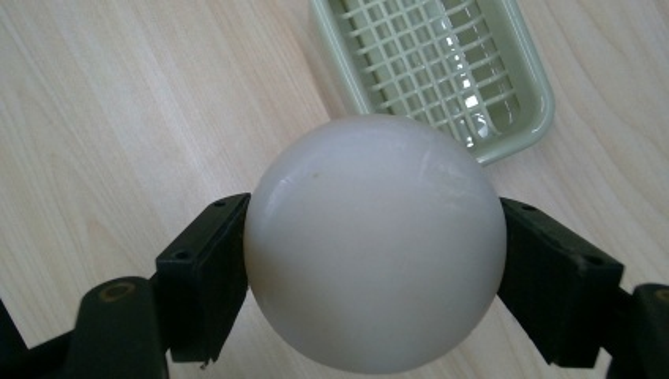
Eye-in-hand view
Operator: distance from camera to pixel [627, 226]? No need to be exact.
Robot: approximately 19 centimeters
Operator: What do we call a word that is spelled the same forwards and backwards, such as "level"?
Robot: A word that reads the same in both directions is called a palindrome.
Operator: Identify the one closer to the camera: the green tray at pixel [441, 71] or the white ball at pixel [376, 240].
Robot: the white ball
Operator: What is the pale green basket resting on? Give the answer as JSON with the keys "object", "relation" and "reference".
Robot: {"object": "pale green basket", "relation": "on", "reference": "light wood-grain surface"}
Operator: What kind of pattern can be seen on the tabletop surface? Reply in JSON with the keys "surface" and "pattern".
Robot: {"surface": "tabletop", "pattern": "wood grain"}
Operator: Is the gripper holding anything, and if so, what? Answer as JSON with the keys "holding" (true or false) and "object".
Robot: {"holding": true, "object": "white round ball"}
